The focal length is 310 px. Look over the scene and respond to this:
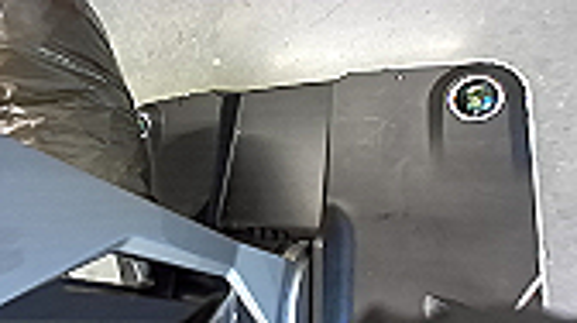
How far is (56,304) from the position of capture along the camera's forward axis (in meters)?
0.200

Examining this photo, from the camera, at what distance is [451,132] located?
366 mm

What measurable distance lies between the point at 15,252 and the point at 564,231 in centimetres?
71.8

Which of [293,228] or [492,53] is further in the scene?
[492,53]

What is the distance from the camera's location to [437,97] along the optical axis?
1.235ft

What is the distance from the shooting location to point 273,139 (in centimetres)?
51.4

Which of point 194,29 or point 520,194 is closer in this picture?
point 520,194

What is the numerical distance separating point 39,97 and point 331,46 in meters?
0.592

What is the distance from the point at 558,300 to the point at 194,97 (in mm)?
720

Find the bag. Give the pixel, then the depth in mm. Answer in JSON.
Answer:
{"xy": [70, 94], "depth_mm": 293}

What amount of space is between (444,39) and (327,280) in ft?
1.789

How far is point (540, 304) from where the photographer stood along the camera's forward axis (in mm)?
309

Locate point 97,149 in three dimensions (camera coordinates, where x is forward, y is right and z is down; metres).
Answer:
(0.306, -0.187, -0.012)

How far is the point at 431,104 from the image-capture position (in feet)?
1.244

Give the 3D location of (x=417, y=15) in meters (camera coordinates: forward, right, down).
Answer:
(0.654, 0.274, -0.309)

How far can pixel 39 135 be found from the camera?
0.277m

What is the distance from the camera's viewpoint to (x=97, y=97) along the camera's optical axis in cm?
31.3

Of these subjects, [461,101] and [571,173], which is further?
[571,173]
